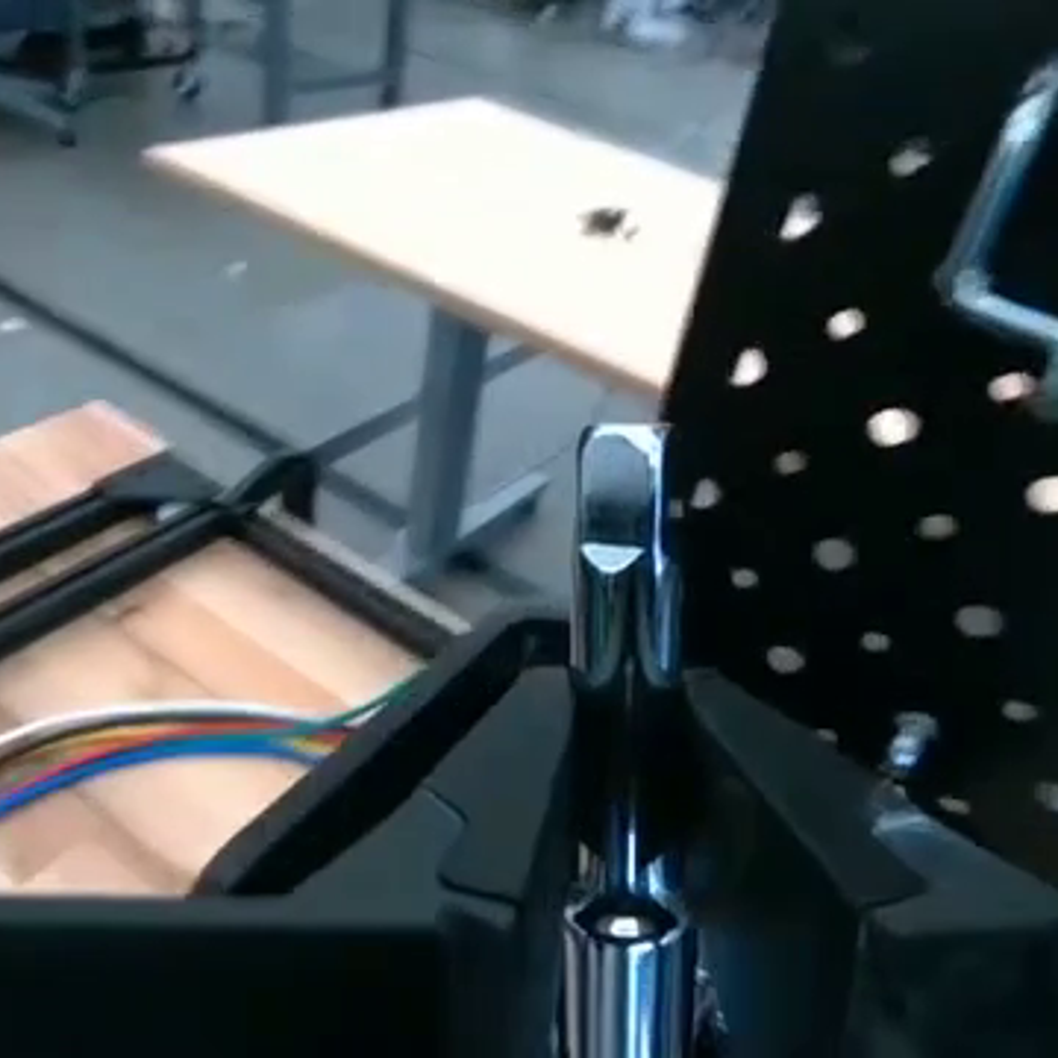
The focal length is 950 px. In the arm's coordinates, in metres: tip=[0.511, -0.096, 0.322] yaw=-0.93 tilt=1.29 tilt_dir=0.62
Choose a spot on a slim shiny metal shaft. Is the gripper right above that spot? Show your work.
Slim shiny metal shaft: pixel (615, 559)
Spot straight below the gripper: (625, 691)
Offset right in the image ≈ -0.004 m
Offset up in the image ≈ -0.003 m
Image right, in the arm's axes = (cos(yaw), sin(yaw)) = (cos(-0.93), sin(-0.93)) = (0.598, -0.802)
Image up, in the arm's axes = (-sin(yaw), cos(yaw)) = (0.802, 0.598)
Move = offset right × image right + offset up × image up = -0.004 × (0.598, -0.802) + (-0.003) × (0.802, 0.598) = (-0.005, 0.001) m
Target = tip + move = (0.511, -0.096) + (-0.005, 0.001) = (0.506, -0.095) m
Distance to move = √((-0.005)² + 0.001²) = 0.005 m
Lined up (within 0.02 m)? 0.005 < 0.02, so yes
